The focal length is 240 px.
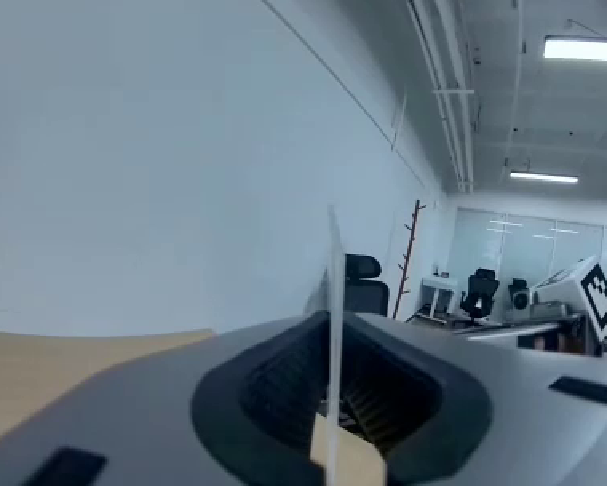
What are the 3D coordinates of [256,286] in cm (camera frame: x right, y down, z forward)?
(-21.7, 20.5, 112.8)

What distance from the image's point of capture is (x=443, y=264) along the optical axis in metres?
4.570

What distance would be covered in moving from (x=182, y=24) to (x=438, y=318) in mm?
5091

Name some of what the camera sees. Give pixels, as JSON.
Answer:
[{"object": "card", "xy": [334, 280]}]

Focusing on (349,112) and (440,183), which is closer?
(349,112)

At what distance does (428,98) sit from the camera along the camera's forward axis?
2579mm

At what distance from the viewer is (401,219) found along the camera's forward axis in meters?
2.553

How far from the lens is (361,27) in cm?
125.4

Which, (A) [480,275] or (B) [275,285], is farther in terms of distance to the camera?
(A) [480,275]

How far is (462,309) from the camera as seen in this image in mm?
4133

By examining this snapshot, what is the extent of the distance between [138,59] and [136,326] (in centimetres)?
84.0

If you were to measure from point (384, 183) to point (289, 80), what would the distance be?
132.3 cm

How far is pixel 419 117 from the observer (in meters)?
2.413

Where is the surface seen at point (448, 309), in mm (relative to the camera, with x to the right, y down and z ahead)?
(2702, 1366, 4169)

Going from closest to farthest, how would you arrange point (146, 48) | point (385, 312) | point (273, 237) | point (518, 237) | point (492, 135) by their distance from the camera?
1. point (146, 48)
2. point (273, 237)
3. point (385, 312)
4. point (492, 135)
5. point (518, 237)

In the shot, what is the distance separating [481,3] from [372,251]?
2.717m

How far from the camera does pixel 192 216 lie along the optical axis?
0.815 meters

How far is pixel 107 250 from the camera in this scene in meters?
0.627
